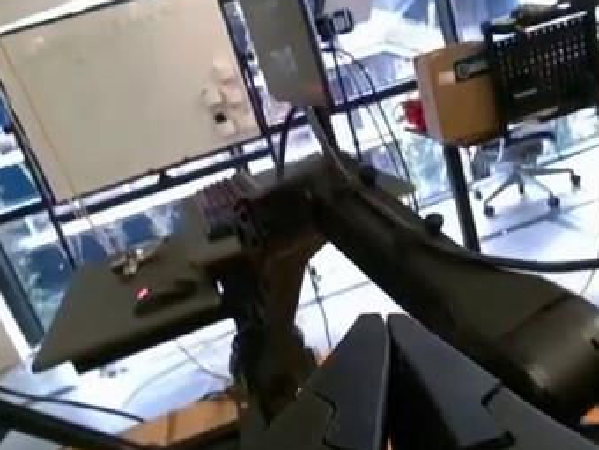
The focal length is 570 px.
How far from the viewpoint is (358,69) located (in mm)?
3612

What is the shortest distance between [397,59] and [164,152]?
1.68 metres

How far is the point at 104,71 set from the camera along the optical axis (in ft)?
9.92

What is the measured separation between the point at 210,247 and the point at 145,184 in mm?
2414

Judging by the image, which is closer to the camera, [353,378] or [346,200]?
[353,378]

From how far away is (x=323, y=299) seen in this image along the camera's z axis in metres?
3.17

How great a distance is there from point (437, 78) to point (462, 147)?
315mm

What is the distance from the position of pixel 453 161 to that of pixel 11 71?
87.14 inches

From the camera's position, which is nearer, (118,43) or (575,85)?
(575,85)

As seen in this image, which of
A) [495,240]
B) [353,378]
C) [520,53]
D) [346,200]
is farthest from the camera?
[495,240]

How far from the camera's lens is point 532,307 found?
299 mm

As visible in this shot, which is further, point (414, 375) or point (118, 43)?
point (118, 43)

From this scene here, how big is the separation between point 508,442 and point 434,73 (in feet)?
8.00

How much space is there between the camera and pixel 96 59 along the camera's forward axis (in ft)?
9.86

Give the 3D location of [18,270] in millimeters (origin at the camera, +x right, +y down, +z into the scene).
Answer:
(-1744, 288, 3662)

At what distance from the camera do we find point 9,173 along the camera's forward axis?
3.54m

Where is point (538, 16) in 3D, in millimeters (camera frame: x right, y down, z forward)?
(933, -811, 2183)

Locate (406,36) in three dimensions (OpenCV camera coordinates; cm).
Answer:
(71.6, -125.6, 379.9)

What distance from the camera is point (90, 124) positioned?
3.05m

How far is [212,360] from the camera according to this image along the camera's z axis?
113.66 inches

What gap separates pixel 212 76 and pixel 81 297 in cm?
207.5

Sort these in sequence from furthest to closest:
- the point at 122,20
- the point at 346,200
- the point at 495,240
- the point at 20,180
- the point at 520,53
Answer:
1. the point at 20,180
2. the point at 495,240
3. the point at 122,20
4. the point at 520,53
5. the point at 346,200

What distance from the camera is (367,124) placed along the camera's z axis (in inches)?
149.24
